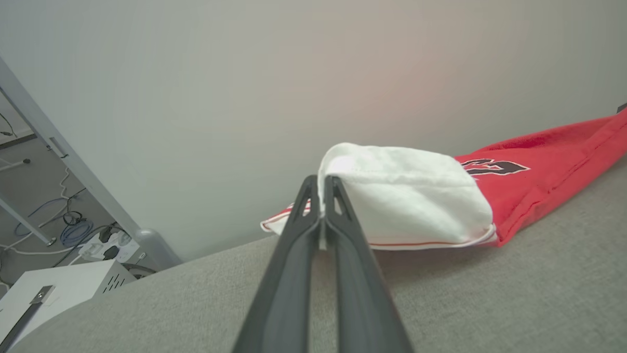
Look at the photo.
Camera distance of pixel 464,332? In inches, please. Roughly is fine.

6 inches

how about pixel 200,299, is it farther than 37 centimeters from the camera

no

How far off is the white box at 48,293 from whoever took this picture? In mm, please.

497 millimeters

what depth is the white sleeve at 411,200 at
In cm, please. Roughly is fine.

14 centimeters

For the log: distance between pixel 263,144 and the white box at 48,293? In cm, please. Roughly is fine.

56 centimeters

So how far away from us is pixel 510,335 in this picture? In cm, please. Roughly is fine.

15 centimeters

